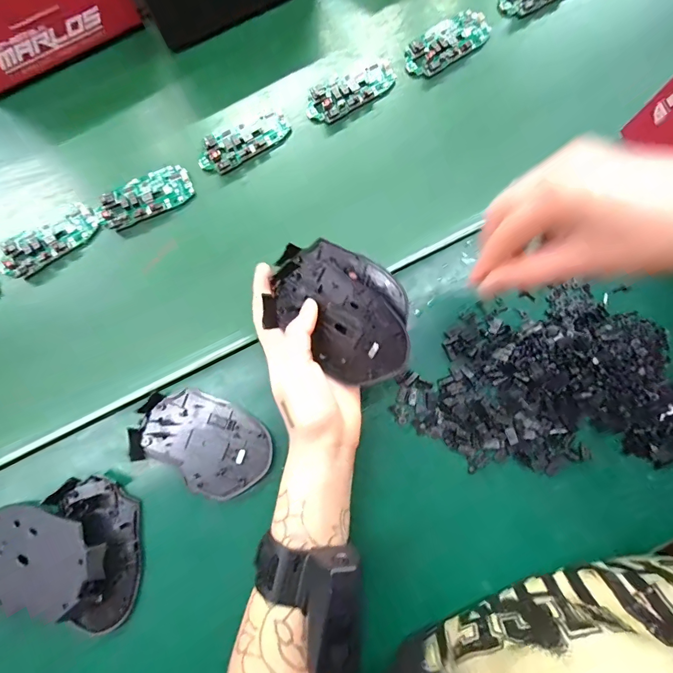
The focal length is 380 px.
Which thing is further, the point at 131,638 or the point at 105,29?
the point at 105,29

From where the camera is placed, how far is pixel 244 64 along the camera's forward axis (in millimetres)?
467

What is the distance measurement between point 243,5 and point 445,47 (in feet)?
0.73

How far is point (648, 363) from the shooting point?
321mm

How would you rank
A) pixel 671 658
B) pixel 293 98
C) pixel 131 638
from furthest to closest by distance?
pixel 293 98
pixel 131 638
pixel 671 658

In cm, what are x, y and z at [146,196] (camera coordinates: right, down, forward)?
(-18.7, -13.8, 37.6)

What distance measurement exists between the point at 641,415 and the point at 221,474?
35.0 centimetres

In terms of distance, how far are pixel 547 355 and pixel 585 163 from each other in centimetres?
15.9

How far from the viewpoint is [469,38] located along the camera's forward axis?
400 mm

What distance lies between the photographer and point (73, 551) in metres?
0.29

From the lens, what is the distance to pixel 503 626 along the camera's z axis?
22.7 cm

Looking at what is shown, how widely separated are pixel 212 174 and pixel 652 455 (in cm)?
47.0

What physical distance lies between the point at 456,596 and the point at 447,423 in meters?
0.13

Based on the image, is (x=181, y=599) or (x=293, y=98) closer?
(x=181, y=599)

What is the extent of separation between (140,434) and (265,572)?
6.12 inches

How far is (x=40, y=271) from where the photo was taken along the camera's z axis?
14.68 inches

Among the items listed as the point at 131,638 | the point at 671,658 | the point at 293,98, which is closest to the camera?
the point at 671,658

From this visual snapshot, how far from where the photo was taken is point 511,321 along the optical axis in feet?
1.10

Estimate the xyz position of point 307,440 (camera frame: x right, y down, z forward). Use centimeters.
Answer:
(-2.0, 7.2, 26.3)

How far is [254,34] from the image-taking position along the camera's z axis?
0.45 m

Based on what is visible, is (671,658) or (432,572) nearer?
(671,658)

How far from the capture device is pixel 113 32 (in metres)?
0.41

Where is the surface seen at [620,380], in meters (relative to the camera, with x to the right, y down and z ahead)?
(0.236, 0.037, 0.316)
